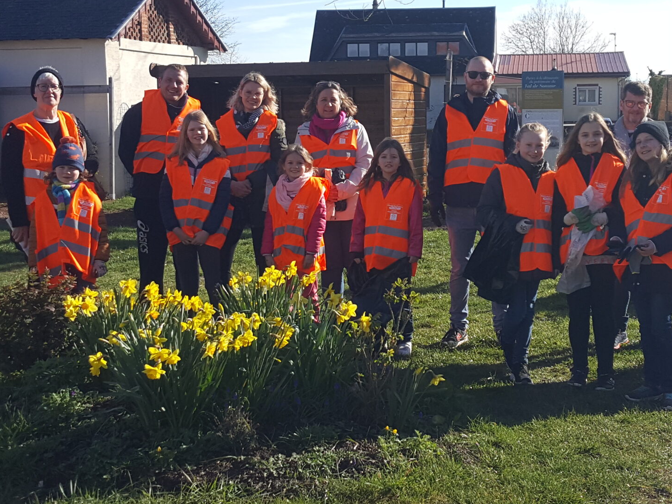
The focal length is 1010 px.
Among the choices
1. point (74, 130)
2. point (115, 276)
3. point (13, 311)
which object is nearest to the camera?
point (13, 311)

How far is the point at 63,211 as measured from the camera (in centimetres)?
673

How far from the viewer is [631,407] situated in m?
6.00

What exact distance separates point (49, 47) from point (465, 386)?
62.4ft

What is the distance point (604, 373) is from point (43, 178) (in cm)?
389

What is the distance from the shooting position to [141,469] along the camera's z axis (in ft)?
15.4

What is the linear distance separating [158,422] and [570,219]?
9.43 feet

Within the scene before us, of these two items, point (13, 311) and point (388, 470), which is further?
point (13, 311)

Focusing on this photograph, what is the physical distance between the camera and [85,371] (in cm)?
559

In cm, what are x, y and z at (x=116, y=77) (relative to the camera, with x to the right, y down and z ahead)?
(-499, -397, 2306)

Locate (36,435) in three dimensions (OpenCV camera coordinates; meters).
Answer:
(-1.47, 0.90, 5.03)

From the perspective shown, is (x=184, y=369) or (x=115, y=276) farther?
(x=115, y=276)

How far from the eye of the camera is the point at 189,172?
669cm

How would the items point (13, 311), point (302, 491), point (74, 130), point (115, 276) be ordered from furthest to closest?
point (115, 276)
point (74, 130)
point (13, 311)
point (302, 491)

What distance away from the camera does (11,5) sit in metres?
24.8

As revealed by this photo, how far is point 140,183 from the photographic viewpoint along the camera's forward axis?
722cm

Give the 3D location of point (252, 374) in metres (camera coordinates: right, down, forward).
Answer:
(-0.42, 0.61, 5.09)

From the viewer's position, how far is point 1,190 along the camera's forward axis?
22652mm

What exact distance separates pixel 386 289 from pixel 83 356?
2.28 metres

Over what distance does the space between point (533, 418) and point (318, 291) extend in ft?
5.48

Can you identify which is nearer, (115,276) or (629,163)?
(629,163)

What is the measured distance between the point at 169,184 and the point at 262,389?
2135 mm

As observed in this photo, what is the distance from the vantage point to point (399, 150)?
6901mm
